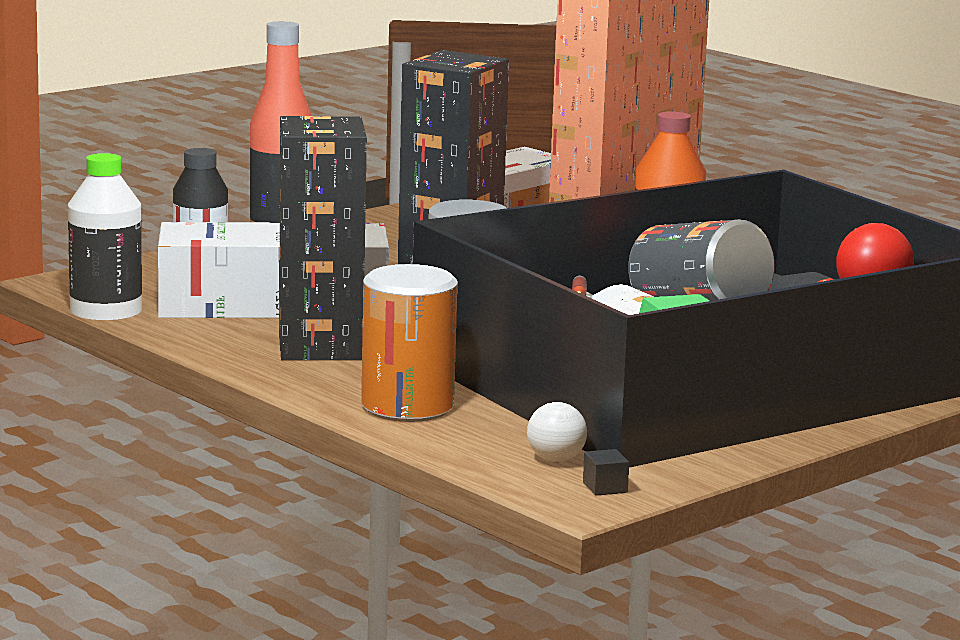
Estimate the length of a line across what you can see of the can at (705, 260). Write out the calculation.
Actual size ~ 12.6 cm
Edge pixels: (628, 266), (773, 256)
Size in pixels = sqrt((773 - 628)**2 + (266 - 256)**2) = 145 px
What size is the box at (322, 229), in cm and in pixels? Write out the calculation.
Actual size ~ 20.5 cm
Edge pixels: (321, 360), (323, 116)
Size in pixels = sqrt((323 - 321)**2 + (360 - 116)**2) = 244 px
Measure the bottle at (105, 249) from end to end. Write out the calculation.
Actual size ~ 14.6 cm
Edge pixels: (105, 153), (105, 319)
Size in pixels = 319 - 153 = 166 px
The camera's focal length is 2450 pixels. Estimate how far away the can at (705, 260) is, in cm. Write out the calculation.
Distance = focal length * actual size / size in pixels = 2450 * 12.6 / 145 = 212.9 cm
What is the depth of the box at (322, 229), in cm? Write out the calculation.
Distance = focal length * actual size / size in pixels = 2450 * 20.5 / 244 = 205.8 cm
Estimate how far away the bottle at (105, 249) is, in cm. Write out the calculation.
Distance = focal length * actual size / size in pixels = 2450 * 14.6 / 166 = 215.5 cm
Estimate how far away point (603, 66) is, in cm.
222.4
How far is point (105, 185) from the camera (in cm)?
213.6
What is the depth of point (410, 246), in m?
2.234
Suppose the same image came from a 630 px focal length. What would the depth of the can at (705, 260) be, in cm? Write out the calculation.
Distance = focal length * actual size / size in pixels = 630 * 12.6 / 145 = 54.7 cm
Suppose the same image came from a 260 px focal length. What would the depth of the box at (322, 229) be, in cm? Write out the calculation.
Distance = focal length * actual size / size in pixels = 260 * 20.5 / 244 = 21.8 cm
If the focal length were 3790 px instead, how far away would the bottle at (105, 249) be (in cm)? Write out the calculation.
Distance = focal length * actual size / size in pixels = 3790 * 14.6 / 166 = 333.3 cm
